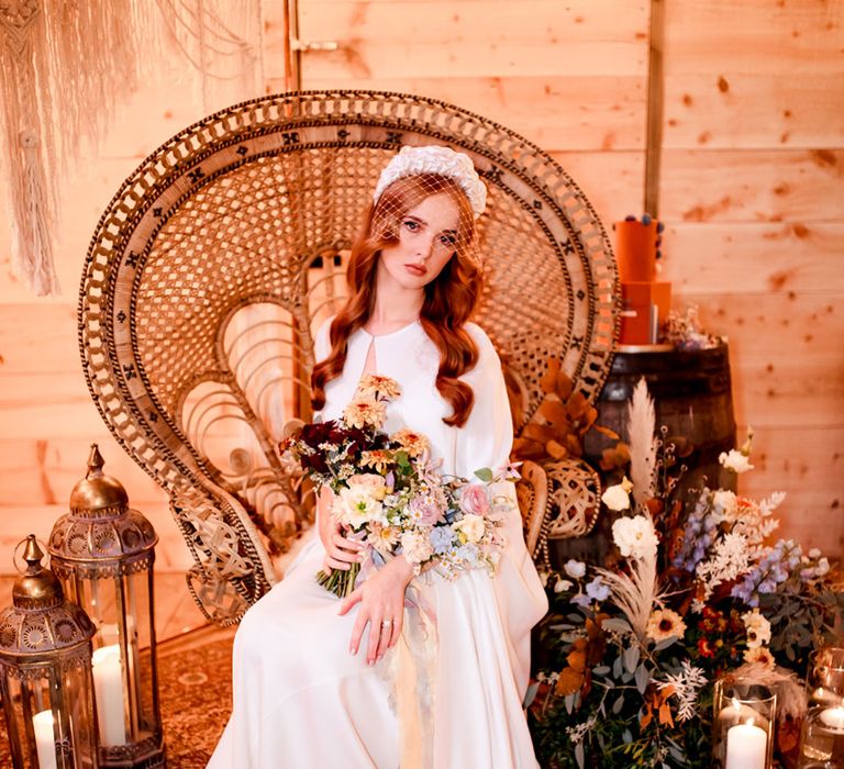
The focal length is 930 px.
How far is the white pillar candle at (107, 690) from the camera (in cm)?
200.4
